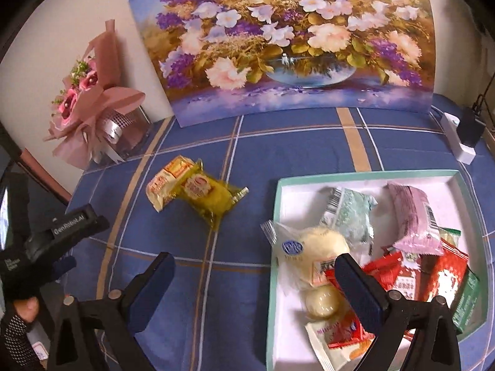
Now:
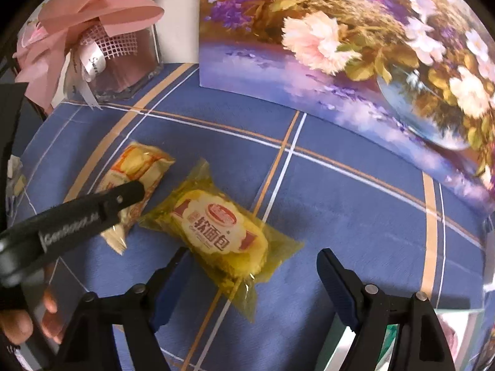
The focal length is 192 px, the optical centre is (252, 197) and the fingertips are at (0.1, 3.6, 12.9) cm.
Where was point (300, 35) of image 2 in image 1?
[216, 75]
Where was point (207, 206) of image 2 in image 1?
[194, 179]
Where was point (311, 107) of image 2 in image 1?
[243, 110]
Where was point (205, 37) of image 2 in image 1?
[171, 98]
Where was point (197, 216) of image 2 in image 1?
[190, 184]
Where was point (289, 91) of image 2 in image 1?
[228, 107]
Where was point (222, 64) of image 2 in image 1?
[187, 110]
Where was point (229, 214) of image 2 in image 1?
[203, 180]
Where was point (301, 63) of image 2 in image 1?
[225, 90]
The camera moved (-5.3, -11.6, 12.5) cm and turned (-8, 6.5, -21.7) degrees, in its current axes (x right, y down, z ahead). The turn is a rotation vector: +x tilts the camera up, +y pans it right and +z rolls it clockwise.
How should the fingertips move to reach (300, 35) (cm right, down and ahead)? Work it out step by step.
Match in image 1: (216, 75)
Lens distortion: too large to triangulate
Depth by eye ≈ 14.7 cm
Right of the camera ≈ 5.1 cm
Down from the camera ≈ -17.5 cm
Offset = (right, down, depth) − fingertips = (5.1, -17.5, 14.7) − (0.1, 3.6, 12.9) = (5.0, -21.1, 1.8) cm
Would the fingertips close on that exact spot? no
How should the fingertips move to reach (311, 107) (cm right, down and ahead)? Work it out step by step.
Match in image 1: (243, 110)
Lens distortion: too large to triangulate
Depth by eye ≈ 21.1 cm
Right of the camera ≈ 7.3 cm
Down from the camera ≈ -11.1 cm
Offset = (right, down, depth) − fingertips = (7.3, -11.1, 21.1) − (0.1, 3.6, 12.9) = (7.2, -14.7, 8.2) cm
Would the fingertips close on that exact spot? no
